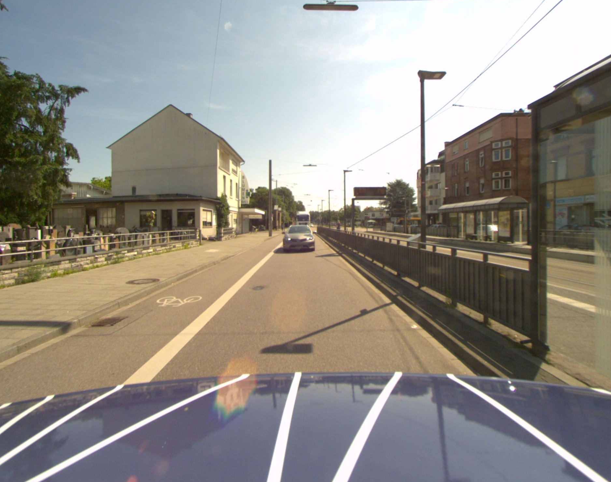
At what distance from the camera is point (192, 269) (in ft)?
34.5

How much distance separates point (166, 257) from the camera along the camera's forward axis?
1338 cm

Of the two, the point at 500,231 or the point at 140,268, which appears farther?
the point at 500,231

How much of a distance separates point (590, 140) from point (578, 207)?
3181cm

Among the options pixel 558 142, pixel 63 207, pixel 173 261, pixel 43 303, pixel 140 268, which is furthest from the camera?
pixel 63 207

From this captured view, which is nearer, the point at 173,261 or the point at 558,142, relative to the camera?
the point at 558,142

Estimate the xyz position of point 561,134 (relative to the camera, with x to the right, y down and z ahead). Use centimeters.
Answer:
(231, -97, 271)

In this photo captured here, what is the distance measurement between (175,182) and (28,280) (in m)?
24.5

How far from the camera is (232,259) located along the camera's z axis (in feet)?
46.9

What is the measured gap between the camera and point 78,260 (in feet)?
29.1

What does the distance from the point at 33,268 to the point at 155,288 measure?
3093 mm

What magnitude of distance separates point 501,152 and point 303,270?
35.7 meters

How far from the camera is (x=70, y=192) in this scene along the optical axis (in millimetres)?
38962

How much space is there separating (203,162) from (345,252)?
68.4ft

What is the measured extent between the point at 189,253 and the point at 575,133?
606 inches

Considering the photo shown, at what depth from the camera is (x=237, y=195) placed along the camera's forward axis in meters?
37.8

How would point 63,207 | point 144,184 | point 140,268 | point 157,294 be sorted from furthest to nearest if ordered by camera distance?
1. point 144,184
2. point 63,207
3. point 140,268
4. point 157,294

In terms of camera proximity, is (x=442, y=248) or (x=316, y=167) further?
(x=316, y=167)

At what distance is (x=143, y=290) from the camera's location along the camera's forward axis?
720 cm

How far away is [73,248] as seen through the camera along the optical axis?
1047 centimetres

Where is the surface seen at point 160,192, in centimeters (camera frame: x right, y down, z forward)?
(-1503, -500, 2992)

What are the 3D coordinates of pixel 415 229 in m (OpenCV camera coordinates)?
(13.33, -1.44, 36.52)

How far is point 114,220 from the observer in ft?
81.6
